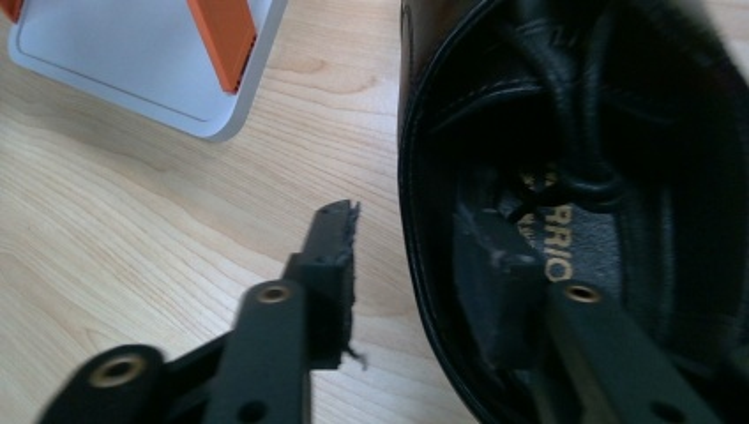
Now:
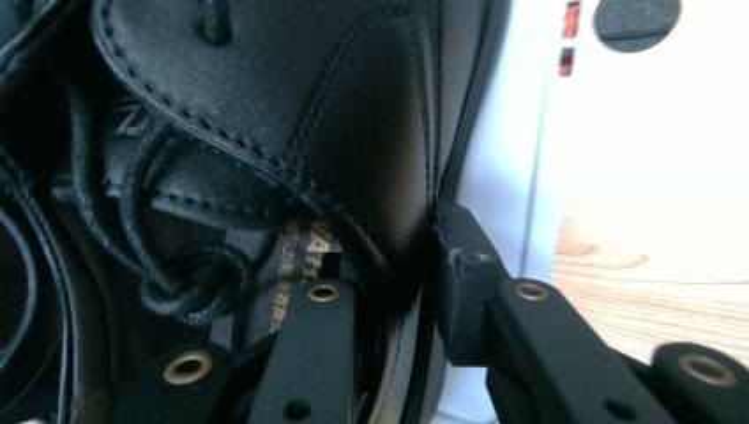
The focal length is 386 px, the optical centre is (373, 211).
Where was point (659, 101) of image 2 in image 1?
out of view
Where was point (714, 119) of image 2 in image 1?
out of view
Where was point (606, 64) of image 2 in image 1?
out of view
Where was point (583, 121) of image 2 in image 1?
out of view
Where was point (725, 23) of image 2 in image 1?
out of view
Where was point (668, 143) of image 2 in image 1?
out of view
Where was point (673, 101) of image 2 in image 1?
out of view
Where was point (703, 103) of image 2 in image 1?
out of view
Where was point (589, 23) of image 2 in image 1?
out of view
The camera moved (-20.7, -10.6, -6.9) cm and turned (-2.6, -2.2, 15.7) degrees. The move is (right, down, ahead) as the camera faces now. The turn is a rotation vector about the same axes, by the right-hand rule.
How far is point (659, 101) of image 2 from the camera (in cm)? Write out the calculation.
In image 1: out of view, so can't triangulate
Estimated depth ≈ 25.5 cm
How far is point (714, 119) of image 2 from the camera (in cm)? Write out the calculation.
In image 1: out of view, so can't triangulate
Estimated depth ≈ 24.4 cm
